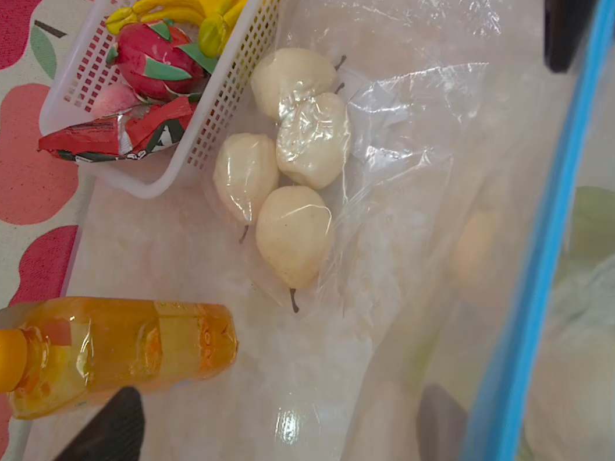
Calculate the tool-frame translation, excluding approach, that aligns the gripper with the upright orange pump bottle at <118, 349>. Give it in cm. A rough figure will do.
12 left / 14 down
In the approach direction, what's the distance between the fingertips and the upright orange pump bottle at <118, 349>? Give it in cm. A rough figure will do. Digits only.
14
